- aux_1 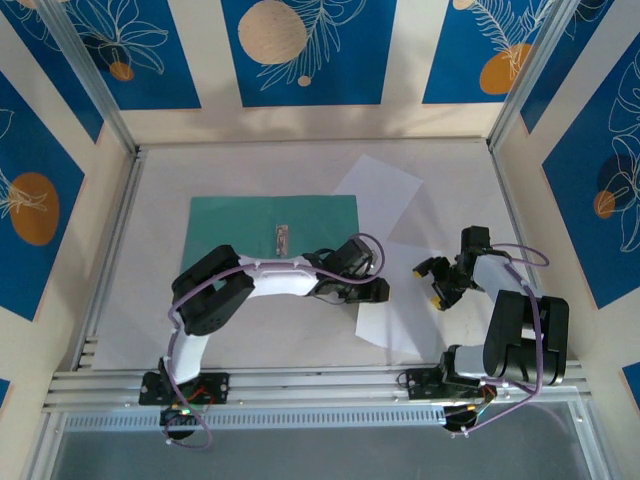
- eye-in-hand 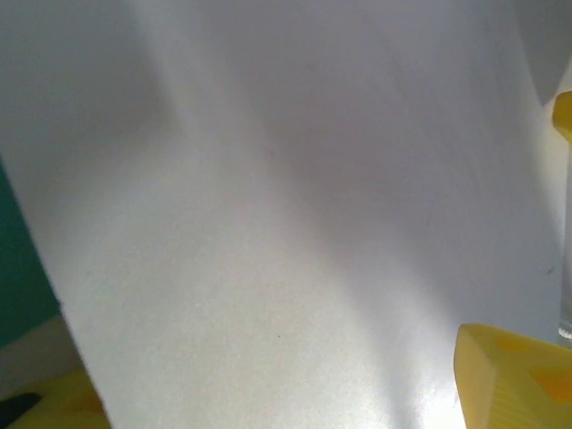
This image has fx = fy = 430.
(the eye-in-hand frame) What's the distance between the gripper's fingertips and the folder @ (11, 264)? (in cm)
About 6.4 cm straight-line.
